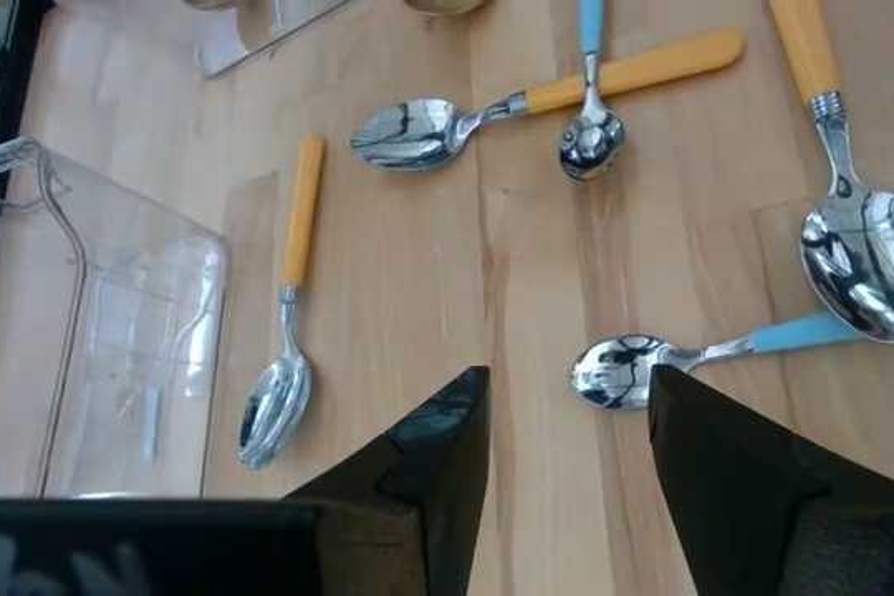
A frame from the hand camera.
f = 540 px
> Determine whether the gripper fingers lie to the left or right of the spoon at 871,247 in image coordinates.
left
> In which vertical direction within the image would the gripper move away from the spoon at 871,247?
down
